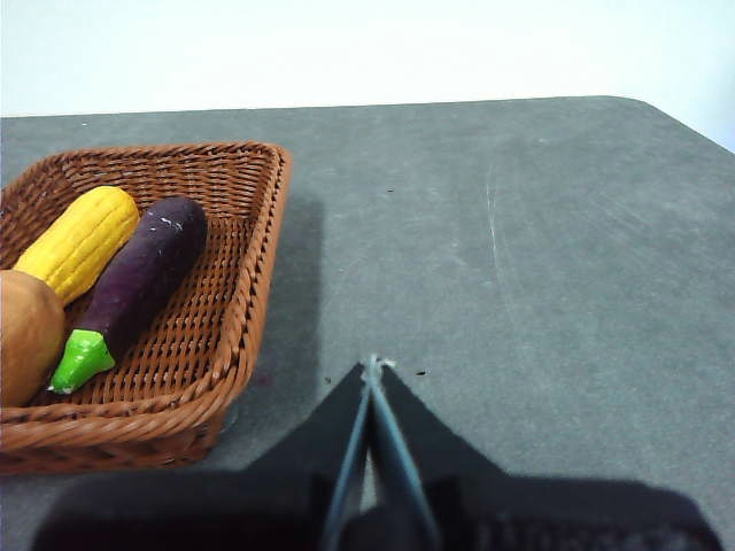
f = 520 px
Give me the width of the purple eggplant, please. Answer: About 36mm across.
How far away does the brown wicker basket sit from the point where this was shot? Answer: I'd say 192mm.
What depth does the camera see the yellow corn cob at? Answer: Around 316mm.
From where this photo was taken, how far away is the purple eggplant? Answer: About 301mm.
